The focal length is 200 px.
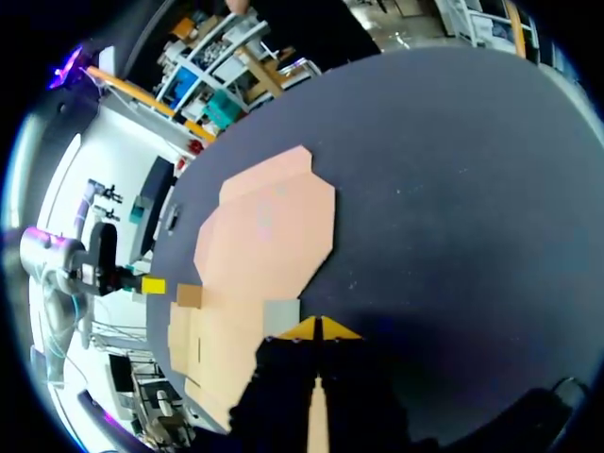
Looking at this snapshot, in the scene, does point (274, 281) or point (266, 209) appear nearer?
point (274, 281)

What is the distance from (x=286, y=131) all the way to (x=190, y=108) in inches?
119.06

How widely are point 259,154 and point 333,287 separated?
0.836 feet

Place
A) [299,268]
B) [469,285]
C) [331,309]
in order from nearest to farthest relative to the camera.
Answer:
[469,285]
[331,309]
[299,268]

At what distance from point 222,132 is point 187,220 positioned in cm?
268.6

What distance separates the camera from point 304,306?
0.170 meters

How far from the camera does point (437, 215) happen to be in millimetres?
132

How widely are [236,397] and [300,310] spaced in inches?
6.29

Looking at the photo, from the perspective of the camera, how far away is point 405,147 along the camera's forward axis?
162 millimetres

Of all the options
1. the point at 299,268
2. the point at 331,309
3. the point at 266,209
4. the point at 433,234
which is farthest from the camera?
the point at 266,209

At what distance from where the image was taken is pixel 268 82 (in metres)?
1.614

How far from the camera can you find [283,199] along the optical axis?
22.4 cm

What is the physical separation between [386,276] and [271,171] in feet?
0.661

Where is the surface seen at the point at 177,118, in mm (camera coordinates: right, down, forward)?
(-642, -579, 614)

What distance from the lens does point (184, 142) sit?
2.560m

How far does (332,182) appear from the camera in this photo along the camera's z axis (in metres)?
0.195

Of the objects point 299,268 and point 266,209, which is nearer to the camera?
point 299,268

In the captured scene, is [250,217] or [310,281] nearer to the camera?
[310,281]

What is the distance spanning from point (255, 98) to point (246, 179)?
2.836m

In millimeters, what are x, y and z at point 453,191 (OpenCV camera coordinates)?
(112, -42, 128)

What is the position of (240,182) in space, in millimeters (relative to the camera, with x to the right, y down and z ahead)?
(-119, -95, 286)

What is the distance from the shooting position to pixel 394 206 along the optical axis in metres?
0.153

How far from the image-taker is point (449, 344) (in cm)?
10.0
